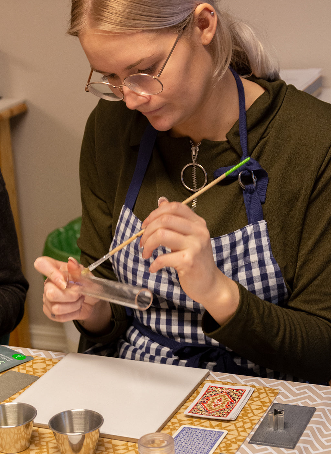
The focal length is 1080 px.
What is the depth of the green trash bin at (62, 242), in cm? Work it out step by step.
Edge pixels: (79, 217), (79, 262)
Actual size ≈ 13.6 cm
Size in pixels = 262 − 217 = 45 px
Distance = focal length × actual size ÷ size in pixels = 1080 × 13.6 ÷ 45 = 326.4 cm
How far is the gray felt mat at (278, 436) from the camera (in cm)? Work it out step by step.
Edge pixels: (248, 442), (315, 408)
Actual size ≈ 10.4 cm
Size in pixels = √((315 − 248)² + (442 − 408)²) = 75 px
Distance = focal length × actual size ÷ size in pixels = 1080 × 10.4 ÷ 75 = 149.8 cm
